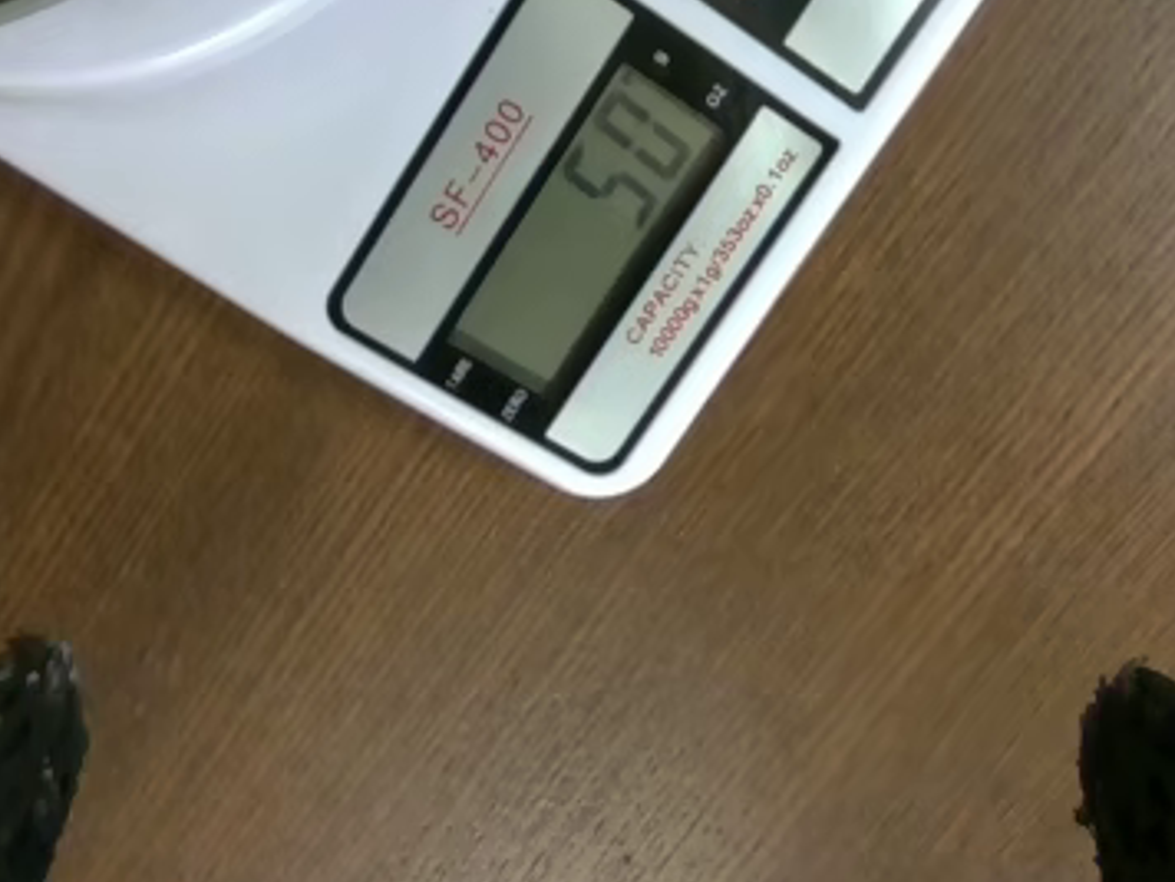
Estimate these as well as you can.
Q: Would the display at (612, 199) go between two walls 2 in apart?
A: yes
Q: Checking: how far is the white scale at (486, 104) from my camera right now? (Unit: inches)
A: 6.5 in
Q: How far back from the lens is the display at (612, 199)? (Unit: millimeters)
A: 171 mm
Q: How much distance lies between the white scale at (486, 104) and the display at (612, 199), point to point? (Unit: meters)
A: 0.025 m
